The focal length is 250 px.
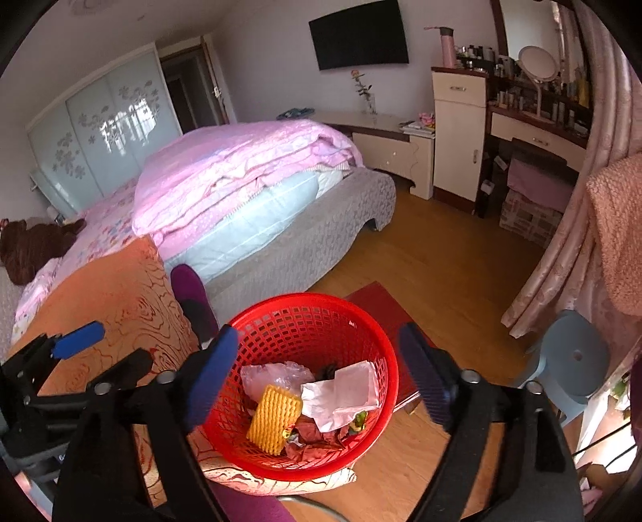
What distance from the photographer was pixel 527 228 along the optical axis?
92.4 centimetres

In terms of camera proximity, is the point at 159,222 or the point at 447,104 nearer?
the point at 159,222

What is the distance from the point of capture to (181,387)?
7.2 cm

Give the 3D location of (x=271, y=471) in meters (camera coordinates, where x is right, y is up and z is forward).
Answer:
(-0.040, -0.173, 0.150)

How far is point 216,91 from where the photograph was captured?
2702 mm

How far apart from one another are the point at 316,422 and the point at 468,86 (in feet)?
4.217

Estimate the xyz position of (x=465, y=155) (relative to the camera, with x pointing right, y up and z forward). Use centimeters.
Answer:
(74.0, 55.0, 100.3)

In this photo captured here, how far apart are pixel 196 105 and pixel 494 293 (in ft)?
14.148

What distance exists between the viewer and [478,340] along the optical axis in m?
0.696

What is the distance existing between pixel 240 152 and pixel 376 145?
3.232ft

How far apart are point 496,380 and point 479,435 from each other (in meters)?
0.813

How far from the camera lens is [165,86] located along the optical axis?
88.39 inches

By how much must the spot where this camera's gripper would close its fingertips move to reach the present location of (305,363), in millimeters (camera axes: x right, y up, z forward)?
(-21, -106, 208)

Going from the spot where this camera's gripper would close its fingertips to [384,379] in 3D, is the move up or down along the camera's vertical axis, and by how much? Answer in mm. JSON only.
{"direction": "down", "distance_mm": 72}

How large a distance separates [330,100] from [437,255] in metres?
1.775

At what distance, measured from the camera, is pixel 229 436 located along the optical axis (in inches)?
7.53

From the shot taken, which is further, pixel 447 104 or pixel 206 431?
pixel 447 104

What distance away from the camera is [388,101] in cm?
148.8

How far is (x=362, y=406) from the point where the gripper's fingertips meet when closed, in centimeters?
13.0

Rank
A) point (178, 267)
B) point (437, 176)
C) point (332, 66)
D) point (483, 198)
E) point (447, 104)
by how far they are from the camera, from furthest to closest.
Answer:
1. point (332, 66)
2. point (437, 176)
3. point (483, 198)
4. point (447, 104)
5. point (178, 267)

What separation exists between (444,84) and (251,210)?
41.47 inches

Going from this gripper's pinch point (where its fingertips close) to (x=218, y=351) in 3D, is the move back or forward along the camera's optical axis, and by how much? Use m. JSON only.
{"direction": "back", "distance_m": 0.032}

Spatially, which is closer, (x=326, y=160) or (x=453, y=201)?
(x=326, y=160)

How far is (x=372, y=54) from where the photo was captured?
125.7 centimetres

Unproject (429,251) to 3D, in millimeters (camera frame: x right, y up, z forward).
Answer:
(501, 59, 1046)

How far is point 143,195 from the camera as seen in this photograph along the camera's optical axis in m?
0.667

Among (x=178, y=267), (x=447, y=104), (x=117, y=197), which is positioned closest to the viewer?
(x=178, y=267)
